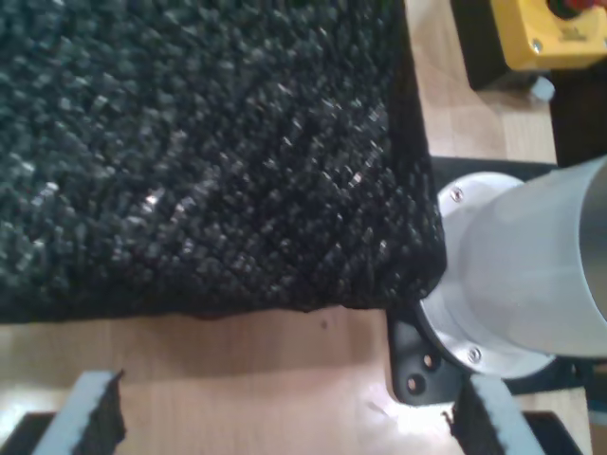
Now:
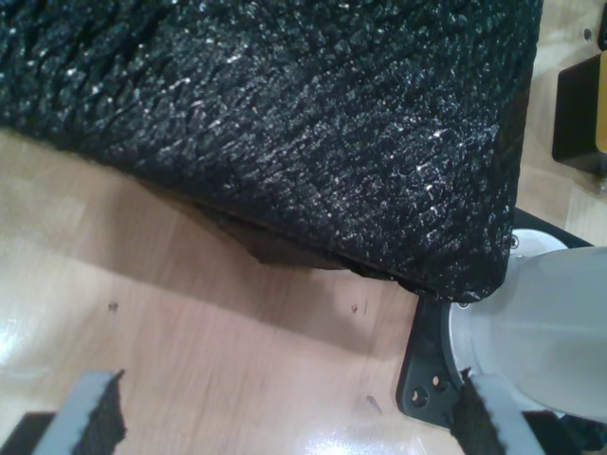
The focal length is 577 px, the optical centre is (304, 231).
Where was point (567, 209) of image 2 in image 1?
[504, 135]
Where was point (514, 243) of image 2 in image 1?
[459, 197]
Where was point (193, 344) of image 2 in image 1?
[172, 427]
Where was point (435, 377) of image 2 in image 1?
[426, 357]
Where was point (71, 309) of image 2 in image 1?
hidden
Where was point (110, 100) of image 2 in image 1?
out of view
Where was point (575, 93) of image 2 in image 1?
[471, 17]
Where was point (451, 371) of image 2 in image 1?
[439, 346]
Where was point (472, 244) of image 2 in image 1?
[401, 243]
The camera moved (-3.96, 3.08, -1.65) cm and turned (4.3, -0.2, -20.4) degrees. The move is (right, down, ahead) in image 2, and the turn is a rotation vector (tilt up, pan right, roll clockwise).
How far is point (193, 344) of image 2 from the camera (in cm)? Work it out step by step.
Match in image 1: (172, 427)
Lens distortion: small
With the camera's turn undone = (172, 427) rotated by (-4.3, 0.2, 20.4) degrees = (102, 415)
Disparity in x = 102 - 193 = -91 px
Pixels from centre = 102 - 304 = -202 px
Depth = (focal length * move right - pixels from centre * move ahead) / disparity = (577 * (-3.96) - (-202) * (-1.65)) / (-91) = (-2284.92 - 333.3) / (-91) = -2618.22 / (-91) = 28.8 cm
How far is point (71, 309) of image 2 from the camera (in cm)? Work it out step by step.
Match in image 1: hidden, so can't triangulate
Estimated depth ≈ 27.3 cm
